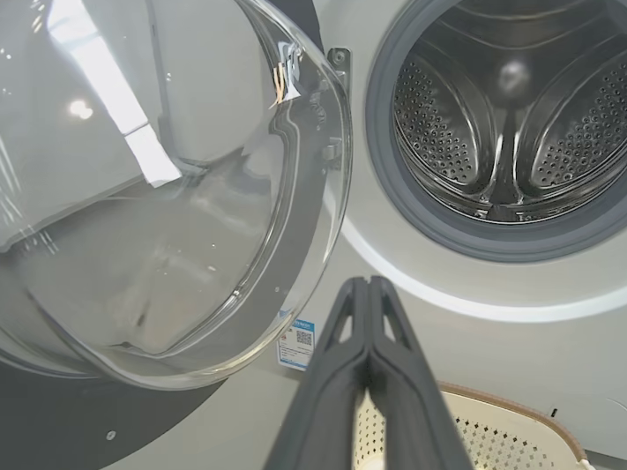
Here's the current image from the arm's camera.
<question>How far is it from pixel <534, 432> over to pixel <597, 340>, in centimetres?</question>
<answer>13</answer>
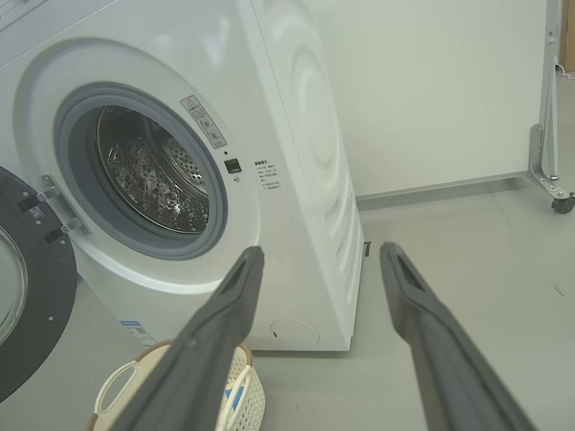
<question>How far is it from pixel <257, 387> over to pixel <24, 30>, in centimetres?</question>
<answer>66</answer>
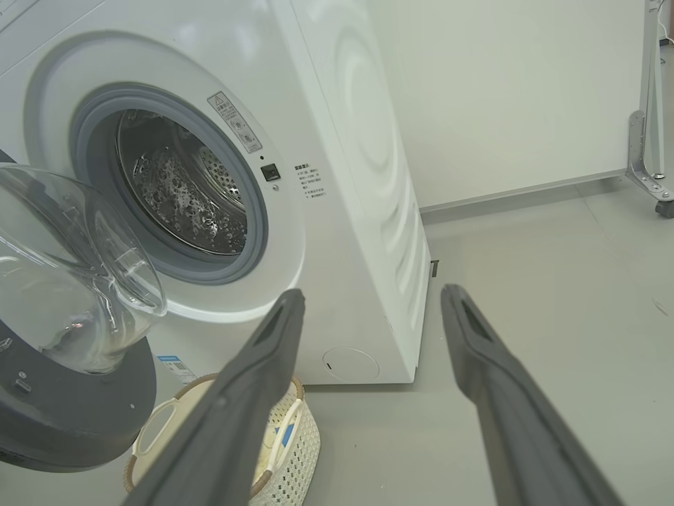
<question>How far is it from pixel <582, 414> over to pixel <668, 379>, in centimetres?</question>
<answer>15</answer>
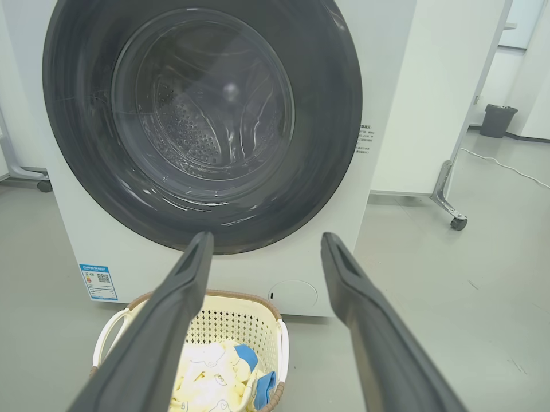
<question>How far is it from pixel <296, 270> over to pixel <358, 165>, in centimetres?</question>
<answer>25</answer>
